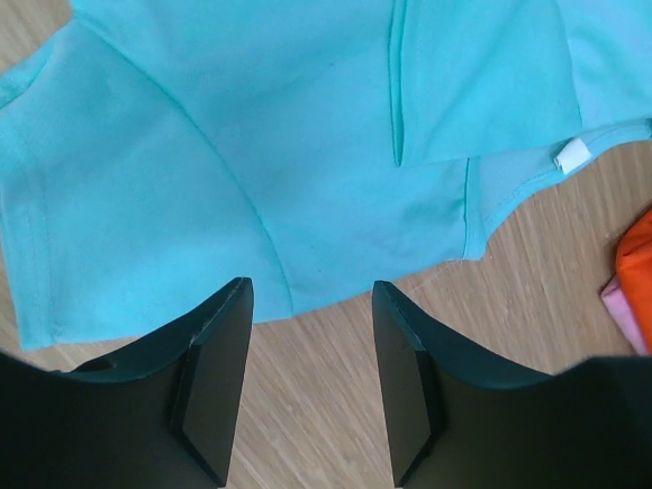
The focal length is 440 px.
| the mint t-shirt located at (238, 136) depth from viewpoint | 22.7 centimeters. |
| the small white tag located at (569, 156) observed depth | 29.8 centimeters. |
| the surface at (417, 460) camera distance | 8.5 centimeters. |
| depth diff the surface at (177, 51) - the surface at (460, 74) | -5.5 centimeters. |
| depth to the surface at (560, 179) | 30.9 centimeters. |
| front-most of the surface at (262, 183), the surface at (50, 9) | The surface at (50, 9). |
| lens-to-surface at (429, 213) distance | 28.1 centimeters. |
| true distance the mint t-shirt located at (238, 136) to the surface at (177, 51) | 4.9 centimeters. |
